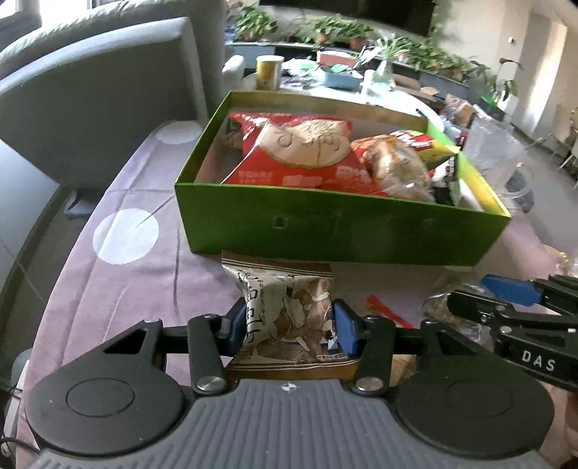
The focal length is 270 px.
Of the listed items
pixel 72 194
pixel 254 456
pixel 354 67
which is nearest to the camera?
pixel 254 456

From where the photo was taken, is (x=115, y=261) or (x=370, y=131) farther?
(x=370, y=131)

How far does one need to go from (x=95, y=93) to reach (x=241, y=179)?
398 mm

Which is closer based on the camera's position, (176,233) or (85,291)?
(85,291)

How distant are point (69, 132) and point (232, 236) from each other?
520mm

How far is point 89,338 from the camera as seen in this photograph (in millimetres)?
147

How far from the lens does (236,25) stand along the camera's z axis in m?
1.606

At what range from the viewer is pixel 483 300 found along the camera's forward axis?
0.441ft

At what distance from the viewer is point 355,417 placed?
46 millimetres

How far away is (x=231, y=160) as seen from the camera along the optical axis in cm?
26.4

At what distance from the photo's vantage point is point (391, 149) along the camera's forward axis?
0.206m

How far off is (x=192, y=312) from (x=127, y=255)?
0.081 m

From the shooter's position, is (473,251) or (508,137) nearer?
(473,251)

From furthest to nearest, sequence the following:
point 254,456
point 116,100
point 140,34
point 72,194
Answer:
point 72,194, point 116,100, point 140,34, point 254,456

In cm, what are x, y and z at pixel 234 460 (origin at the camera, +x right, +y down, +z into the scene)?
(-1.0, 3.9, 3.6)

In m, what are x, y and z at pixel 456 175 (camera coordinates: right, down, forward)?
(0.152, -0.060, 0.207)

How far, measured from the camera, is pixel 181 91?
38.1 cm

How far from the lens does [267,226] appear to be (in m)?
0.188

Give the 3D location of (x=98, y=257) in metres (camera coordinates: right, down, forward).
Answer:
(-0.166, 0.014, 0.193)

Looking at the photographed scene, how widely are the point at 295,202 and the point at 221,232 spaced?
6.0 cm

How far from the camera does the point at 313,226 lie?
187 millimetres

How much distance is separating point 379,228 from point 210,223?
0.397ft

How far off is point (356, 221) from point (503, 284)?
14.2 centimetres
